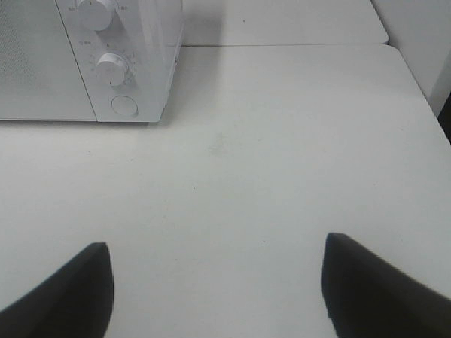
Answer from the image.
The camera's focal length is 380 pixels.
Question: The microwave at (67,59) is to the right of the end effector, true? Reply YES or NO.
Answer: NO.

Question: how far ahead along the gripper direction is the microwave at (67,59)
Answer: 39.7cm.

